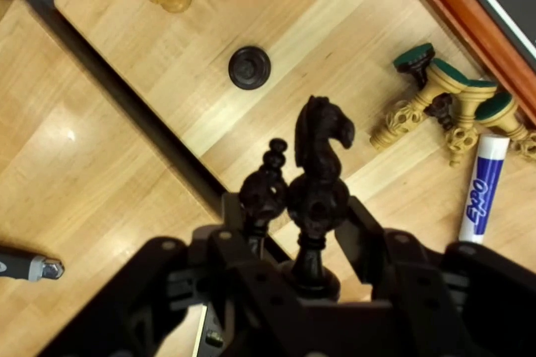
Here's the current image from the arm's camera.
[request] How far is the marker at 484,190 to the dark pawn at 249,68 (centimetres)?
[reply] Estimated: 21.3 cm.
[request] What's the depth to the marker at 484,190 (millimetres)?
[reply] I'd estimate 289 mm.
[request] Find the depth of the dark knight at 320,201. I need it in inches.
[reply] The depth is 5.5 in.
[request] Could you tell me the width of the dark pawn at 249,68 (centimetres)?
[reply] Looks like 3.6 cm.
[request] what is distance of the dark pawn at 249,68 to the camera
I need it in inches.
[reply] It's about 12.1 in away.
